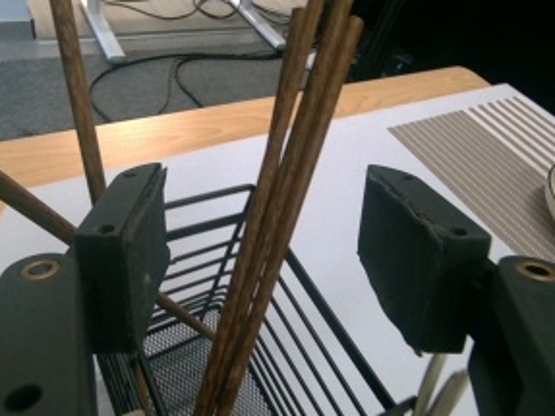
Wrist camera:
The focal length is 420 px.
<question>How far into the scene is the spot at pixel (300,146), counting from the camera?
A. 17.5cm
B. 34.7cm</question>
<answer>A</answer>
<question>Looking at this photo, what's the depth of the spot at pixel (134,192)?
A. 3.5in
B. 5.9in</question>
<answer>A</answer>
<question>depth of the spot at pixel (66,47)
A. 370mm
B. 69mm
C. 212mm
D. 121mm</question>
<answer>D</answer>
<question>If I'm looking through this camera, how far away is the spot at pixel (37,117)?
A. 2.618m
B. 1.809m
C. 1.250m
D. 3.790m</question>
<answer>C</answer>
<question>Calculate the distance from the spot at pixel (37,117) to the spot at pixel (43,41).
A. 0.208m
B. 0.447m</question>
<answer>B</answer>
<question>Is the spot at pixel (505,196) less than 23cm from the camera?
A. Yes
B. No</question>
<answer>B</answer>
